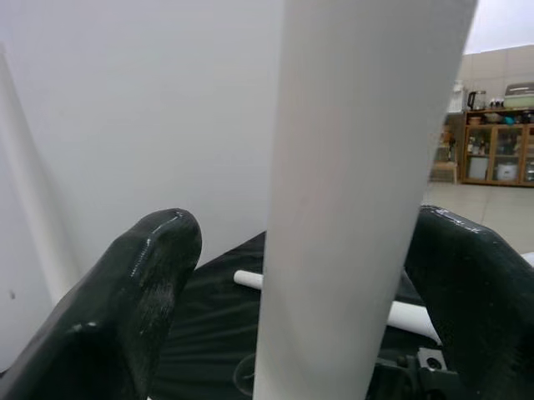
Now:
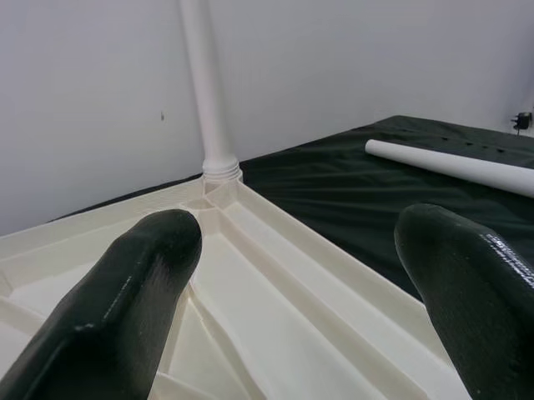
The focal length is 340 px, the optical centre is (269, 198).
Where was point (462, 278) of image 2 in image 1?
on the gripper
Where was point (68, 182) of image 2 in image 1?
out of view
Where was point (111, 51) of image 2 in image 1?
out of view
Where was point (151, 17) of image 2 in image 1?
out of view
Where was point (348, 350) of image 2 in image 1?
out of view
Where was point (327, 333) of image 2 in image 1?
out of view
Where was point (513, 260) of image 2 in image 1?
on the gripper
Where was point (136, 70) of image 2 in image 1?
out of view
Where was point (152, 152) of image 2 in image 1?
out of view
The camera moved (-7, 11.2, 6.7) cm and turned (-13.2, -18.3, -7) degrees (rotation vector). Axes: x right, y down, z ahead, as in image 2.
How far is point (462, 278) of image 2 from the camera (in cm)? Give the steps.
In image 1: it moves with the camera, so can't triangulate
Estimated depth ≈ 7.2 cm
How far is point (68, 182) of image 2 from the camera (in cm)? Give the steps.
In image 1: out of view, so can't triangulate
Estimated depth ≈ 42.0 cm
